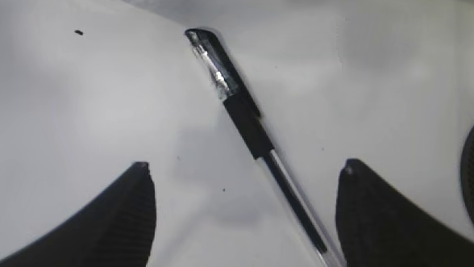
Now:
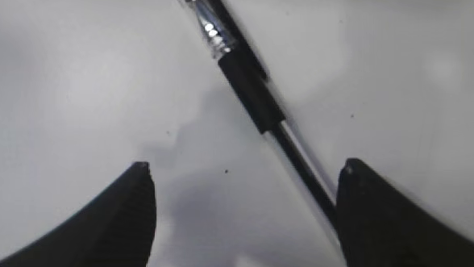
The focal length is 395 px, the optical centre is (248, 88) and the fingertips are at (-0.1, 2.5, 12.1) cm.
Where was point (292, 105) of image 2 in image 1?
[280, 138]
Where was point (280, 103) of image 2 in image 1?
[270, 136]
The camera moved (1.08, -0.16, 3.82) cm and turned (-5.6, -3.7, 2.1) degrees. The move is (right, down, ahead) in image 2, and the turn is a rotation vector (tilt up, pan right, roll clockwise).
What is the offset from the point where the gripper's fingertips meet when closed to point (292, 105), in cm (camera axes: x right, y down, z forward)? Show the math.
In image 1: (280, 138)
Lens distortion: small
Corrected for the turn = (280, 138) rotated by (5.6, 3.7, -2.1) degrees = (307, 98)
Shift in x = 307 - 292 = 15 px
Pixels from centre = 307 - 248 = 59 px
Depth = (focal length × move right - pixels from centre × move ahead) / shift = (395 × 1.08 - 59 × 3.82) / 15 = (426.6 - 225.38) / 15 = 201.22 / 15 = 13.4 cm
Right of the camera = (x - centre x) × depth / focal length = (292 - 248) × 13.4 / 395 = 1.5 cm
Down from the camera = (y - centre y) × depth / focal length = (105 - 88) × 13.4 / 395 = 0.6 cm
Offset = (right, down, depth) - fingertips = (1.5, 0.6, 13.4) - (-0.1, 2.5, 12.1) = (1.6, -1.9, 1.3) cm
Between the fingers? no
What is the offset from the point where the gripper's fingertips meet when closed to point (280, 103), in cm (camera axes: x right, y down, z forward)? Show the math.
In image 1: (270, 136)
Lens distortion: small
Corrected for the turn = (270, 136) rotated by (5.6, 3.7, -2.1) degrees = (297, 96)
Shift in x = 297 - 280 = 17 px
Pixels from centre = 297 - 248 = 49 px
Depth = (focal length × move right - pixels from centre × move ahead) / shift = (395 × 1.08 - 49 × 3.82) / 17 = (426.6 - 187.18) / 17 = 239.42 / 17 = 14.1 cm
Right of the camera = (x - centre x) × depth / focal length = (280 - 248) × 14.1 / 395 = 1.1 cm
Down from the camera = (y - centre y) × depth / focal length = (103 - 88) × 14.1 / 395 = 0.5 cm
Offset = (right, down, depth) - fingertips = (1.1, 0.5, 14.1) - (-0.1, 2.5, 12.1) = (1.2, -2.0, 2.0) cm
Between the fingers? no
